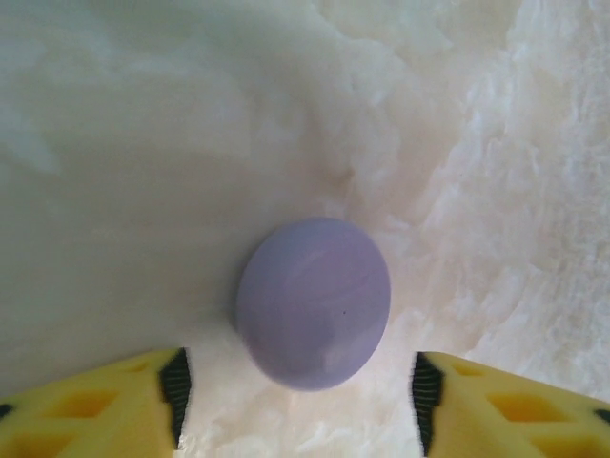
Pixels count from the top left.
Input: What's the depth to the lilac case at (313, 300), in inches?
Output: Roughly 3.8 in from the viewpoint.
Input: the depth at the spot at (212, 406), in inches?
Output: Its depth is about 4.1 in.
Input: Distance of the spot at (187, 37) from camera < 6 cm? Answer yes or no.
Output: no
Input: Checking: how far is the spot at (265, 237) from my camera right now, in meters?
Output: It's about 0.109 m away.
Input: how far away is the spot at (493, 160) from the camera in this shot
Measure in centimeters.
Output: Roughly 18.1 cm.
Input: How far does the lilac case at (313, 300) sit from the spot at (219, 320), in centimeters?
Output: Close to 2.7 cm.
